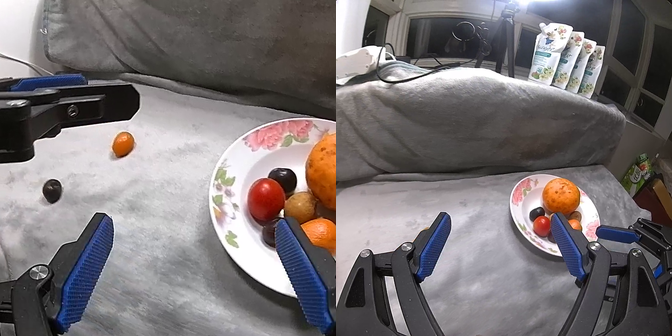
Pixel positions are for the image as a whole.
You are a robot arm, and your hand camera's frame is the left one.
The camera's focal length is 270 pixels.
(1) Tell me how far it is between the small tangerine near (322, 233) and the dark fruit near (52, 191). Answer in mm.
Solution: 262 mm
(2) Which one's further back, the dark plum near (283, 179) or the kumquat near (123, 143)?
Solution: the kumquat
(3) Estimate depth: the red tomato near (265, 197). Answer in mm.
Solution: 197 mm
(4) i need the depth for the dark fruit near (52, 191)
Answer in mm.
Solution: 279 mm
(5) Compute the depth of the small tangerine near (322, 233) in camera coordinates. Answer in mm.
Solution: 158 mm
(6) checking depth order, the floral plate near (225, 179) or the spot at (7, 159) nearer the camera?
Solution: the spot at (7, 159)
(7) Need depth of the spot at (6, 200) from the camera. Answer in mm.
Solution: 296 mm
